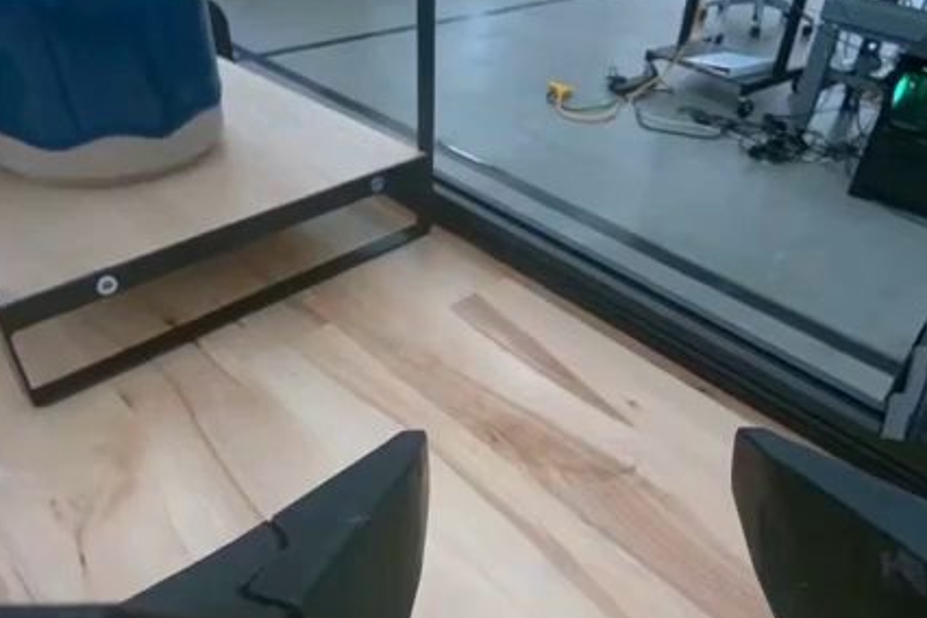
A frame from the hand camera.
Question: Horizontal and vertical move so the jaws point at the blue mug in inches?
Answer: Left: 7.3 in, up: 2.8 in.

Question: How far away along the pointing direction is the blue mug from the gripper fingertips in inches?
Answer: 7.7 in.

